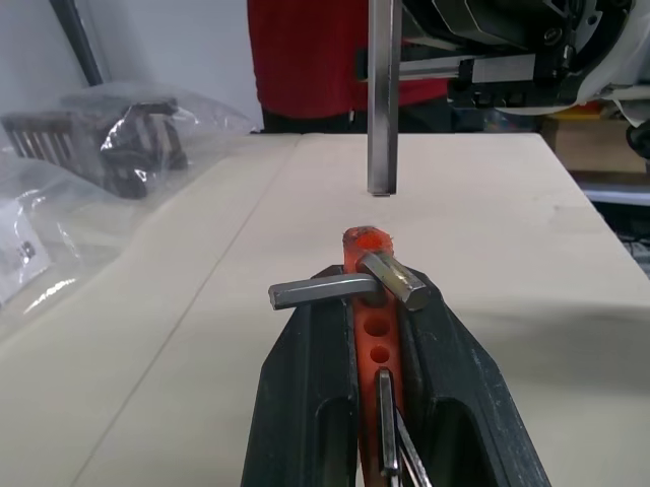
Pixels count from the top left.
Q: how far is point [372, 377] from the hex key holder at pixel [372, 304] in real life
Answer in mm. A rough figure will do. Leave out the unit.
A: 14
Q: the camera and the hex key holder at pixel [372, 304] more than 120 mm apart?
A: No
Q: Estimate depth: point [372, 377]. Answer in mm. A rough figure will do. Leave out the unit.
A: 69
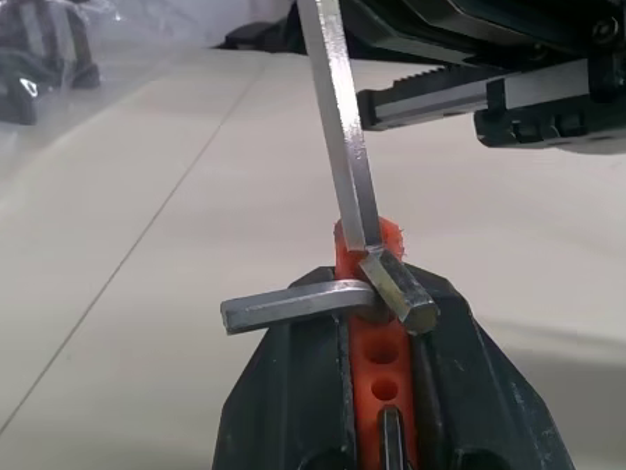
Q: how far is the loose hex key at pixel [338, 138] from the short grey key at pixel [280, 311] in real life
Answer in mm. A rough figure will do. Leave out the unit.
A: 25
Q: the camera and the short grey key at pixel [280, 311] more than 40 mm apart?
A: Yes
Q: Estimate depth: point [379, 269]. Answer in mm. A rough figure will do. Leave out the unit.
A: 74
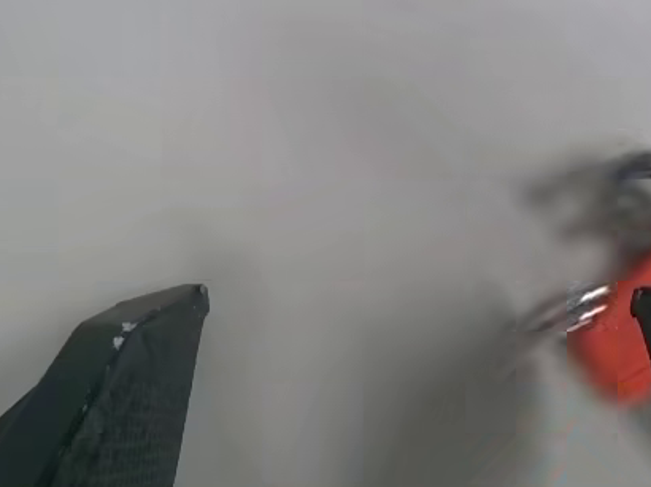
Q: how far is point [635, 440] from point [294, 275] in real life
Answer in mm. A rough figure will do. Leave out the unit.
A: 65
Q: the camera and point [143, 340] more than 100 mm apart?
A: No
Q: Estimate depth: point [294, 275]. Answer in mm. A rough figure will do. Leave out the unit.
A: 109
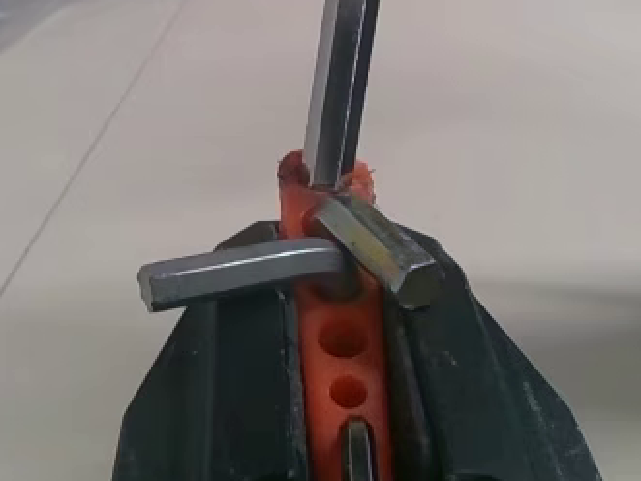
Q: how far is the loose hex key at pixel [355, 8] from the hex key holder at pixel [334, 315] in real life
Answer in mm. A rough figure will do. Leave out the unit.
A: 32
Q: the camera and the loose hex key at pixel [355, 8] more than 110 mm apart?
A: No
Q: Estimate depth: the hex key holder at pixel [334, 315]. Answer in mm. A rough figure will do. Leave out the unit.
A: 77
